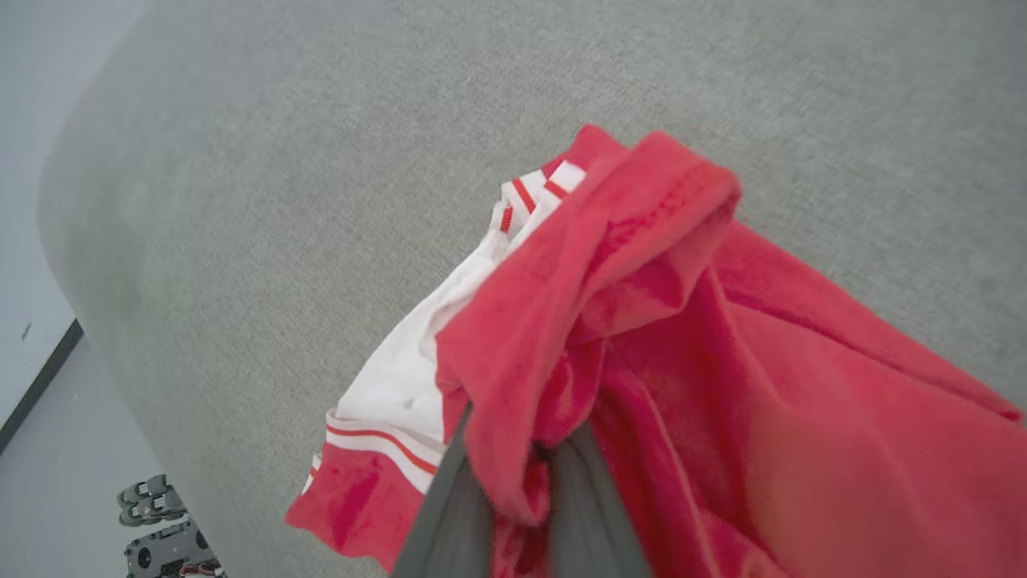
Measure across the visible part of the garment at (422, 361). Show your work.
Real size ~ 16.1 cm
Edge pixels: (332, 546), (511, 180)
Size in the image = sqrt((511 - 332)**2 + (546 - 180)**2) = 407 px
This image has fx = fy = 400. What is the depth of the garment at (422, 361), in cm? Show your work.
Depth = focal length * real size / size in the image = 400 * 16.1 / 407 = 15.8 cm
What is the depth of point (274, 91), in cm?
24.6
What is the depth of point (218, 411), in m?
0.217
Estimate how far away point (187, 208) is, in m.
0.249
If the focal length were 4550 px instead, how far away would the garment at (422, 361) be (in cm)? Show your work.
Depth = focal length * real size / size in the image = 4550 * 16.1 / 407 = 180.0 cm
